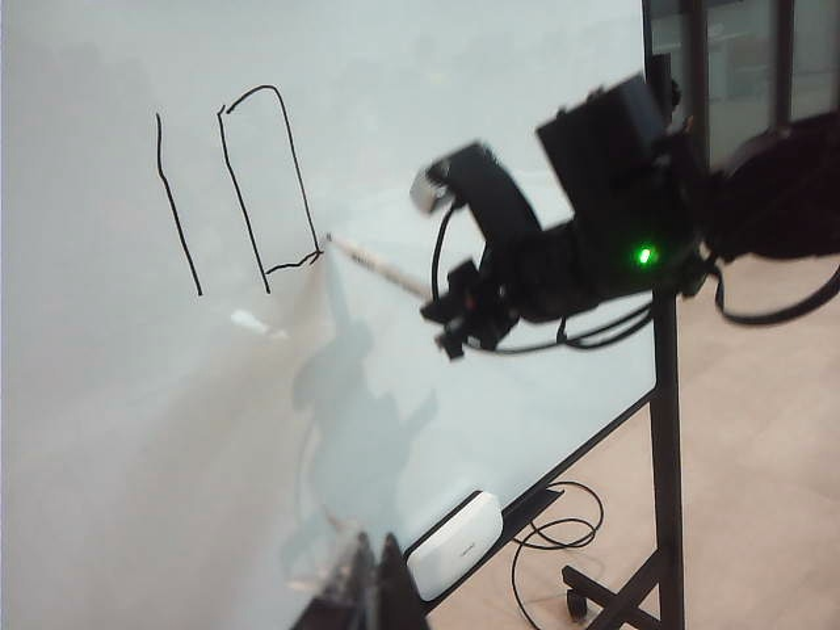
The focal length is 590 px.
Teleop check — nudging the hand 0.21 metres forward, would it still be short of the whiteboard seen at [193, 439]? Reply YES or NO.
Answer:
YES.
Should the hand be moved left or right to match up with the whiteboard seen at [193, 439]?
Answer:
Left.
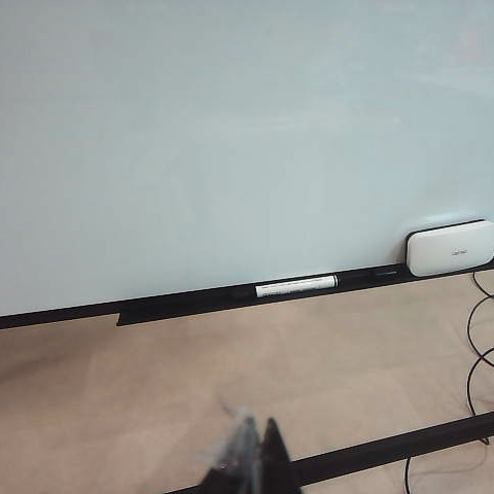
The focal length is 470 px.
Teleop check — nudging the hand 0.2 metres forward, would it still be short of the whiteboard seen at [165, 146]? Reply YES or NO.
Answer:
YES.
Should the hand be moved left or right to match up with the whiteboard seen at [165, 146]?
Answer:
Left.
